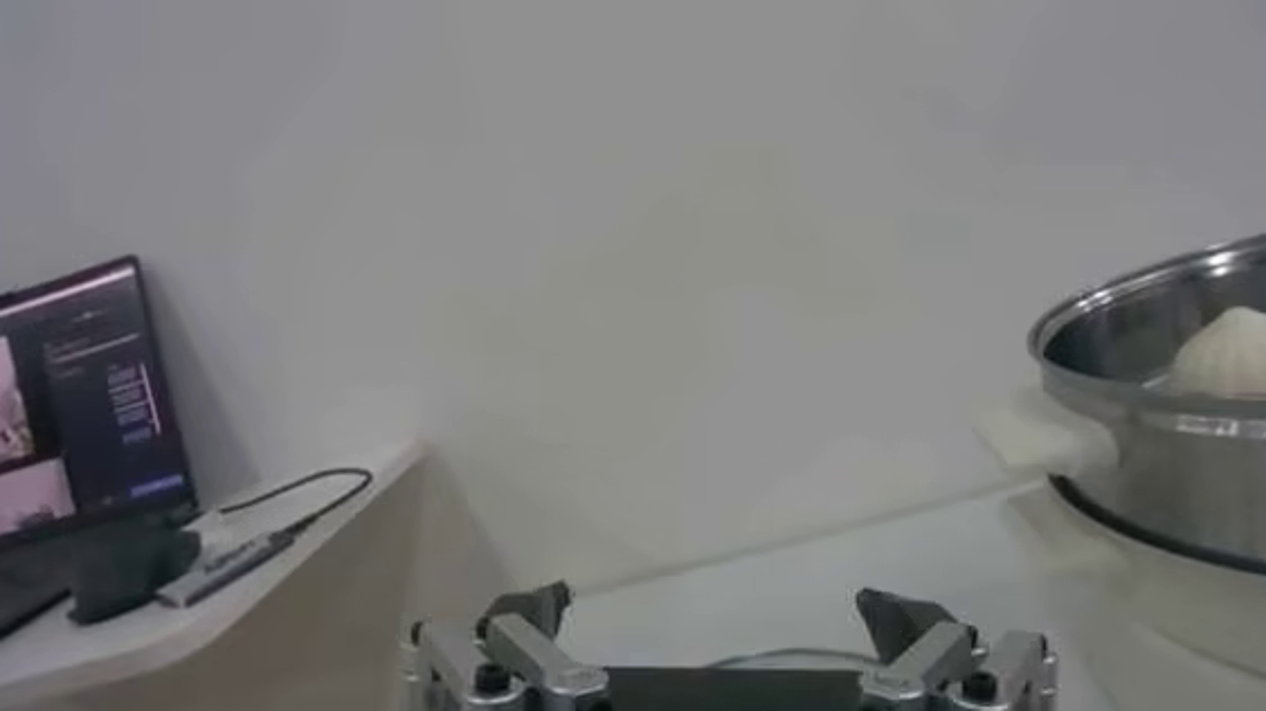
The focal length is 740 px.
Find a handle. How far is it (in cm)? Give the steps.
Pixel: (1046, 442)
Opposite edges: (977, 432), (1109, 432)
Apparent size = 1109 − 977 = 132 px
True size ≈ 6.0 cm
Distance = focal length × true size ÷ apparent size = 740 × 6.0 ÷ 132 = 33.6 cm
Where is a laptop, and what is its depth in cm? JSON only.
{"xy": [77, 466], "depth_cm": 73.1}
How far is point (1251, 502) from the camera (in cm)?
27.6
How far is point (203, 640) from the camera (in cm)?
43.4
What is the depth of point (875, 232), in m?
0.658
